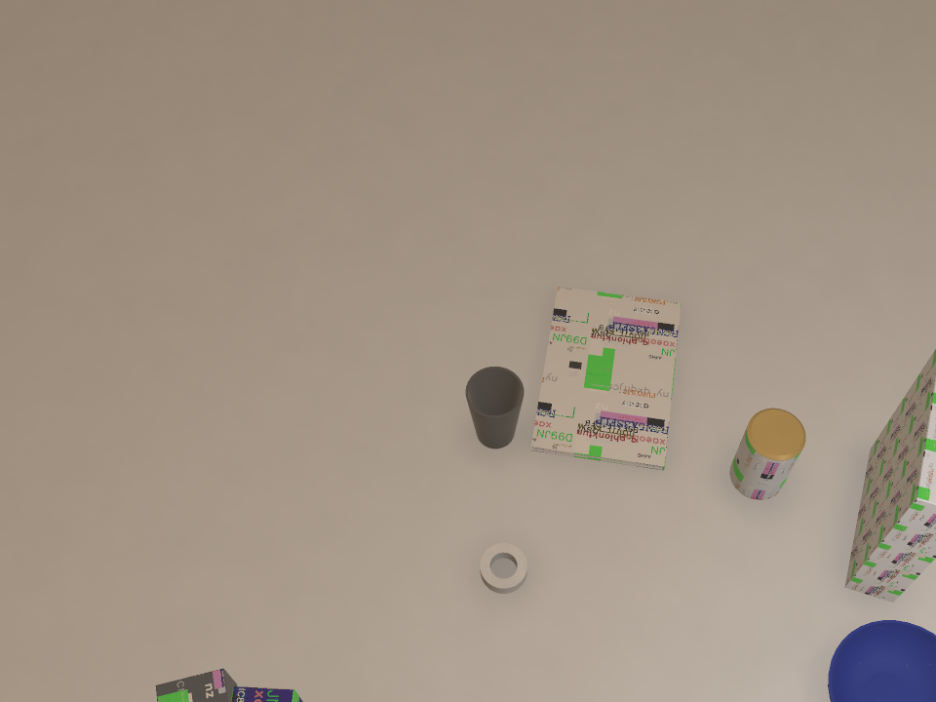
Question: How far away does the can at (767, 453) sit from the point where this was shot, in cm? Leave out the unit.
Answer: 125

Question: From this vantage point, how far off is the book at (608, 378), in cm? Leave out the unit.
Answer: 143

Question: So how far away from us is pixel (845, 577) in this picture, in cm? Leave out the unit.
Answer: 130

Question: Report the depth value at the cup at (494, 400). I need it in cm. Leave out the unit.
Answer: 139

Question: Pick the farther one: pixel (755, 84) or pixel (496, 379).
Answer: pixel (755, 84)

Question: Is pixel (925, 442) farther from the camera than pixel (492, 409)?
Answer: no

Question: Kindly provide the distance between the cup at (494, 400) and the can at (767, 453). I need it in cm. Leave out the unit.
Answer: 34

